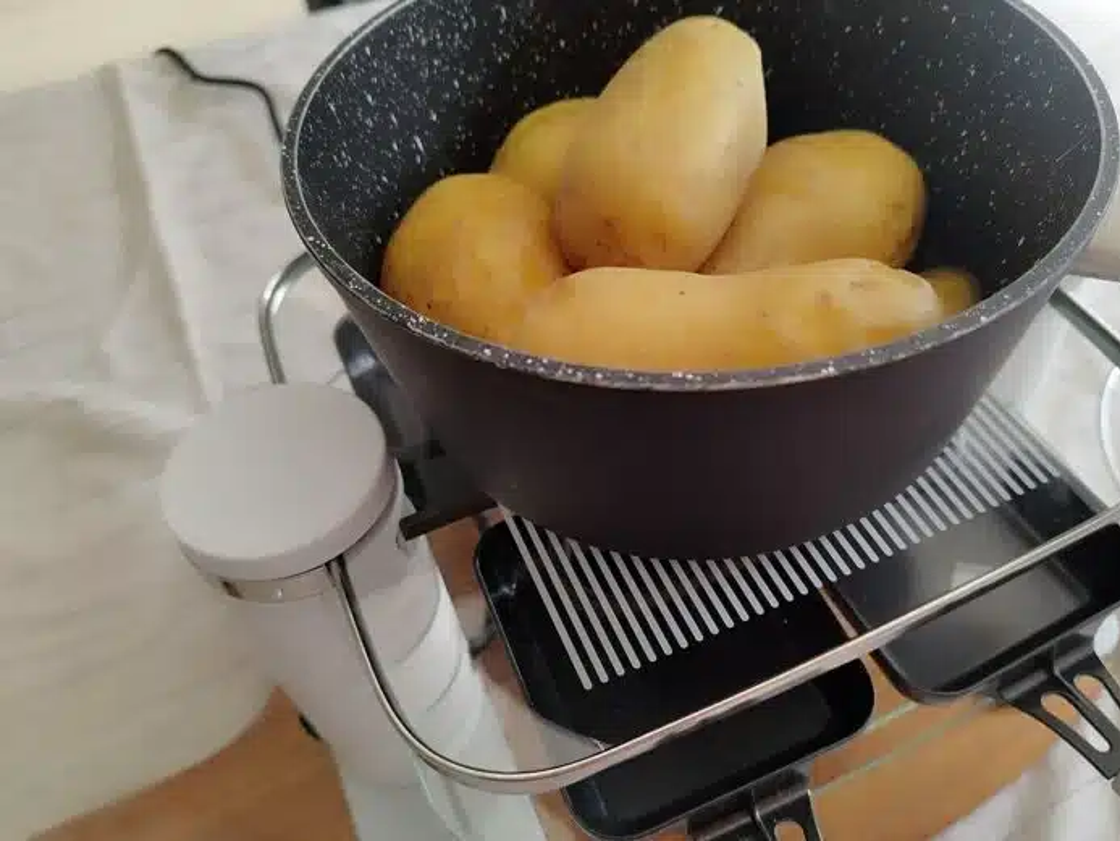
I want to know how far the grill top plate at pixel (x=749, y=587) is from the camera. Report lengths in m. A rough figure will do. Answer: 0.38 m.
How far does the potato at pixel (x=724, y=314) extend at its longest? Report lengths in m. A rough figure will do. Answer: 0.09 m.
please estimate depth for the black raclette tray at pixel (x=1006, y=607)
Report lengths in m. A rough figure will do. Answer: 0.41 m.
